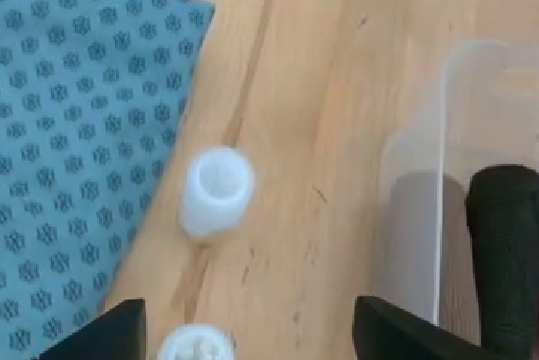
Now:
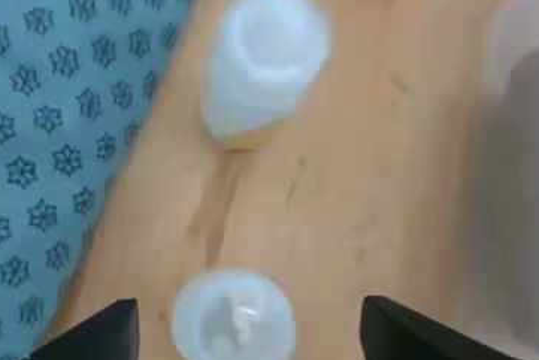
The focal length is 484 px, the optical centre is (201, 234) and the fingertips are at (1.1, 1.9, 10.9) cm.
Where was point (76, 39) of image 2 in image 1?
[97, 175]
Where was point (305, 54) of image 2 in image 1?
[242, 188]
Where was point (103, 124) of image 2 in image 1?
[113, 229]
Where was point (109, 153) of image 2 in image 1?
[117, 247]
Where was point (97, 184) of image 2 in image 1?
[109, 269]
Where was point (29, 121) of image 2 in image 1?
[66, 229]
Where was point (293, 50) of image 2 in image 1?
[235, 186]
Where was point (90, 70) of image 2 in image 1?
[105, 195]
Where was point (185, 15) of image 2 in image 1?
[169, 153]
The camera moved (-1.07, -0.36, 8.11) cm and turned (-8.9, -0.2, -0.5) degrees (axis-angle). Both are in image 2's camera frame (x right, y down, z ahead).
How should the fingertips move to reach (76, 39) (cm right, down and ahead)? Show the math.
Same point in image 1: (97, 175)
Lens distortion: small
With the camera's turn undone = (97, 175) rotated by (8.9, 0.2, 0.5) degrees = (96, 96)
Parallax in y = 96 - 39 = 57 px
Pixels from centre = 96 - 234 = -138 px
Depth = (focal length · move down - pixels from centre · move ahead) / parallax = (484 · (-0.36) - (-138) · 8.11) / 57 = (-174.24 - (-1119.18)) / 57 = 944.94 / 57 = 16.6 cm
Right of the camera = (x - centre x) · depth / focal length = (76 - 201) · 16.6 / 484 = -4.3 cm
Down from the camera = (y - centre y) · depth / focal length = (39 - 234) · 16.6 / 484 = -6.7 cm
From the fingertips = (right, down, depth) - fingertips = (-4.3, -6.7, 16.6) - (1.1, 1.9, 10.9) = (-5.4, -8.6, 5.7) cm
Would the fingertips close on that exact spot? no
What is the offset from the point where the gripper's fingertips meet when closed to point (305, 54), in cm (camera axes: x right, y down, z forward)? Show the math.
Same point in image 1: (242, 188)
Lens distortion: small
With the camera's turn undone = (242, 188) rotated by (8.9, 0.2, 0.5) degrees = (246, 111)
Parallax in x = 246 - 305 = -59 px
Pixels from centre = 246 - 201 = 45 px
Depth = (focal length · move right - pixels from centre · move ahead) / parallax = (484 · (-1.07) - 45 · 8.11) / (-59) = (-517.88 - 364.95) / (-59) = -882.83 / (-59) = 15.0 cm
Right of the camera = (x - centre x) · depth / focal length = (305 - 201) · 15.0 / 484 = 3.2 cm
Down from the camera = (y - centre y) · depth / focal length = (54 - 234) · 15.0 / 484 = -5.6 cm
From the fingertips = (right, down, depth) - fingertips = (3.2, -5.6, 15.0) - (1.1, 1.9, 10.9) = (2.1, -7.5, 4.1) cm
Would the fingertips close on that exact spot? no
